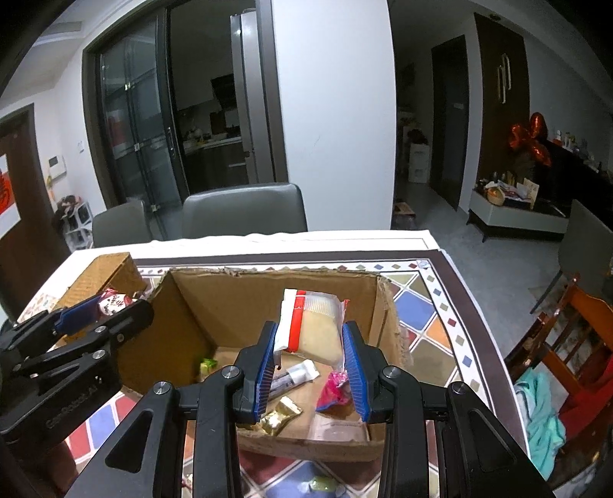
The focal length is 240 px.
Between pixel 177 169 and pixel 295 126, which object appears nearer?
pixel 295 126

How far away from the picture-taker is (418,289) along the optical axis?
0.386 metres

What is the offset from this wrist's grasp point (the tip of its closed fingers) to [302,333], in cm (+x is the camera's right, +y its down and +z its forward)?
(-0.5, -0.4, -2.1)

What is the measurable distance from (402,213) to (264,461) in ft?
5.919

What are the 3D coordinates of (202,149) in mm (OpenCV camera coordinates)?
(-1539, -1639, 2841)

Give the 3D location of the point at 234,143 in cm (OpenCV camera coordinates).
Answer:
(-103.3, -164.2, 282.1)

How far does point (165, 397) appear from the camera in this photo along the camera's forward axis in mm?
57

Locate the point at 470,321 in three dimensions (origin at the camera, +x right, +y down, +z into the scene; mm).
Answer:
(257, 92, 308)

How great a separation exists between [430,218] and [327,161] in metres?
1.496

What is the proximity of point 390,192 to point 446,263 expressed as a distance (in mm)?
903

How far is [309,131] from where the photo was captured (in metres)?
1.059

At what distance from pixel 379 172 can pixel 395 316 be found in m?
1.175

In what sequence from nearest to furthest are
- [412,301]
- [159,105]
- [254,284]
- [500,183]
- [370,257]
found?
[254,284] → [412,301] → [370,257] → [159,105] → [500,183]

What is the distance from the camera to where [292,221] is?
59.1 centimetres

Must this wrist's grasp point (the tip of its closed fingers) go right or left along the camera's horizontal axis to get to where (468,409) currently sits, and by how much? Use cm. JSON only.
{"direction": "right", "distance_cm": 4.8}

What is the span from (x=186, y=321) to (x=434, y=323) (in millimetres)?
350

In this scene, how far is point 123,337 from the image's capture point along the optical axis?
92mm

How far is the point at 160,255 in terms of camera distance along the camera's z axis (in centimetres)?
55.3

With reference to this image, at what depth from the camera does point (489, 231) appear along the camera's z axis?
1.736 metres

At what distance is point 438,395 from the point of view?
0.064 metres

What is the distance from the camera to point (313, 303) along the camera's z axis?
120 millimetres

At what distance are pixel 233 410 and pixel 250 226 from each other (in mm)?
578

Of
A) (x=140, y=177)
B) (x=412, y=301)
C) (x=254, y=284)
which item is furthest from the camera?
(x=140, y=177)

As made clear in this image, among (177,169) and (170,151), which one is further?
(177,169)

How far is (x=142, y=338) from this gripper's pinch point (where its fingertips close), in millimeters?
172

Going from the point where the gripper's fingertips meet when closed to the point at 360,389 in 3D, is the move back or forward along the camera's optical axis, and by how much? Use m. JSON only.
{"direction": "back", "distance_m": 0.058}

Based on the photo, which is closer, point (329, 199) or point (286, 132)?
point (286, 132)
